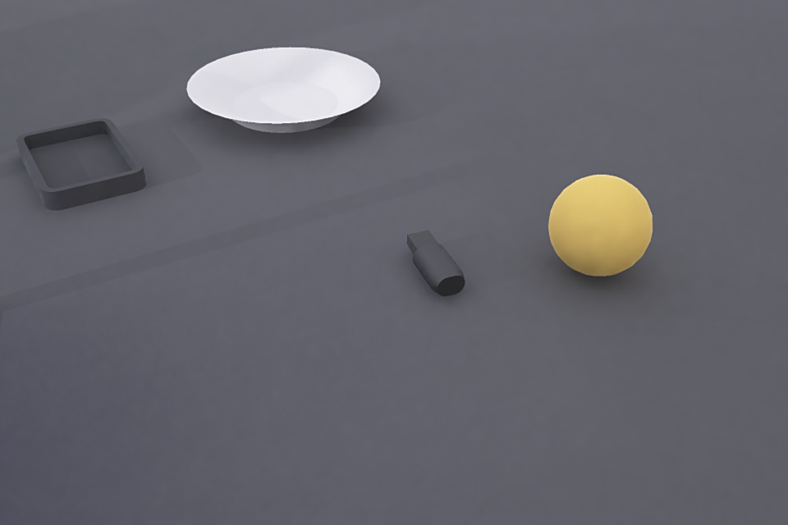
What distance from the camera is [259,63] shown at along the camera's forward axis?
683mm

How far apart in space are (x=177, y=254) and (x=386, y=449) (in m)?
0.188

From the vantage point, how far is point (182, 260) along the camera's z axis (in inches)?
18.92

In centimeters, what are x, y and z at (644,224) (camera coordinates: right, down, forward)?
(12.9, -2.0, 44.4)

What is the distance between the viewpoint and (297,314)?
17.38 inches

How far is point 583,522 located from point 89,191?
0.354 m

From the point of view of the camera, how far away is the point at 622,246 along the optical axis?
0.440 metres

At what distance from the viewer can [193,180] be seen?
0.556 metres

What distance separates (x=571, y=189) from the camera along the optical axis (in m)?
0.454

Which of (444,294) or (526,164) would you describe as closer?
(444,294)

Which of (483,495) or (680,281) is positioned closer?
(483,495)

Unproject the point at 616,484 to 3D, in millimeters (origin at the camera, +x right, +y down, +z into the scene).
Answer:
(91, 90, 351)

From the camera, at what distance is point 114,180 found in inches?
20.93

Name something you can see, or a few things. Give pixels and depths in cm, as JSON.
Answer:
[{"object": "plate", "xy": [283, 88], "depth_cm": 66.9}, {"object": "tray", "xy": [80, 163], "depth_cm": 56.6}]

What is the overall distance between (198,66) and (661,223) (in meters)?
0.402

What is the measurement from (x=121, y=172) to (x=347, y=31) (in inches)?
12.08

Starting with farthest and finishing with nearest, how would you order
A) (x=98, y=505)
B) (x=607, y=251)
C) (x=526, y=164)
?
(x=526, y=164) → (x=607, y=251) → (x=98, y=505)

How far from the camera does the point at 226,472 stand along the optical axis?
1.162 feet
